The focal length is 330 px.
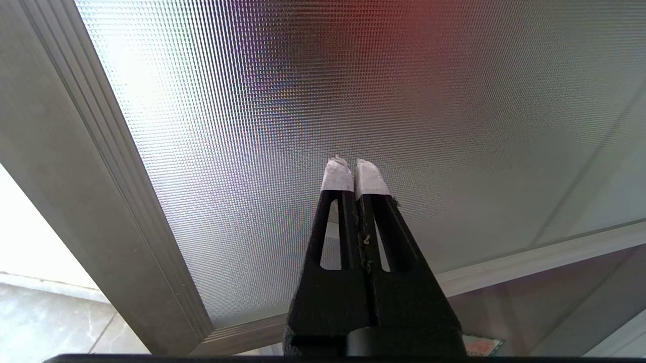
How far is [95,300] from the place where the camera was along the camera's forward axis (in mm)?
1213

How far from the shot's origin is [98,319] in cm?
116.5

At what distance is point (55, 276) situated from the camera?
3.828 feet

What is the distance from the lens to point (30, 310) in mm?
1184

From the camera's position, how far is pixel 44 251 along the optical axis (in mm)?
1060

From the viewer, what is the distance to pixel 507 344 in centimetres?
59.2

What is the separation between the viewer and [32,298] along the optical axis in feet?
3.99

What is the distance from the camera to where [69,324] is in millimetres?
1149

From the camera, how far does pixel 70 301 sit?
1.21 metres
